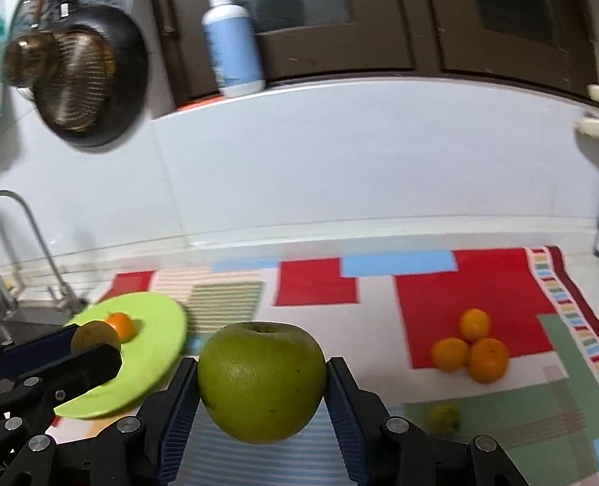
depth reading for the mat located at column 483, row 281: 36 cm.
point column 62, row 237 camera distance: 49 cm.
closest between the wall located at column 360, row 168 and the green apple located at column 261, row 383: The green apple.
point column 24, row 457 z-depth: 4 cm.
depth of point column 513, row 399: 21 cm.
